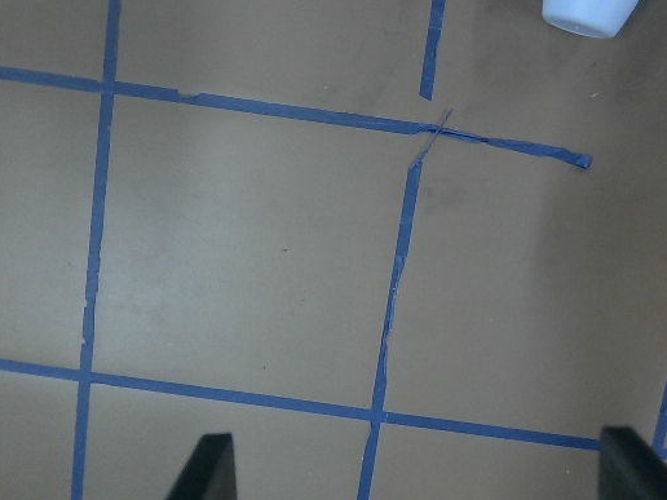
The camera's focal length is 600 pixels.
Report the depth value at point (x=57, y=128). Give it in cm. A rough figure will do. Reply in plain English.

Somewhere near 48cm.

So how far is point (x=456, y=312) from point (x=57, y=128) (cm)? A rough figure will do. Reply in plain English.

It's about 35cm.

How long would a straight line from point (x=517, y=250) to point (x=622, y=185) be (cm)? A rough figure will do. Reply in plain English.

Around 10cm.

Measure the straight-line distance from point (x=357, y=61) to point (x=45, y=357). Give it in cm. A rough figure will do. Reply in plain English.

About 36cm.

